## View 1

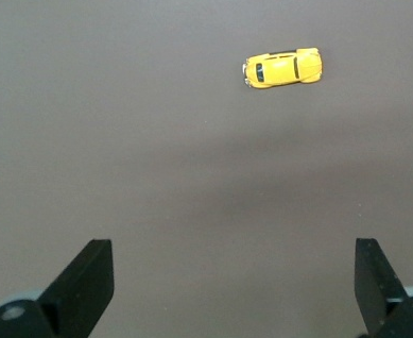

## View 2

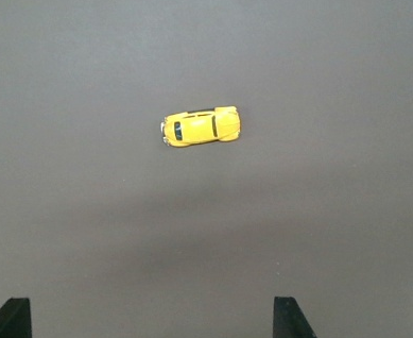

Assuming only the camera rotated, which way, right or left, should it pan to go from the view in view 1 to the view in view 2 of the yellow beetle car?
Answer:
Right.
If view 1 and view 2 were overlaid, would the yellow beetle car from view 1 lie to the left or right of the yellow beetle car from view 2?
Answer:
Right.
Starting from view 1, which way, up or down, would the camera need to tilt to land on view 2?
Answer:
Up.
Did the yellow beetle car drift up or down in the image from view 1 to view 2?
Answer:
Down.
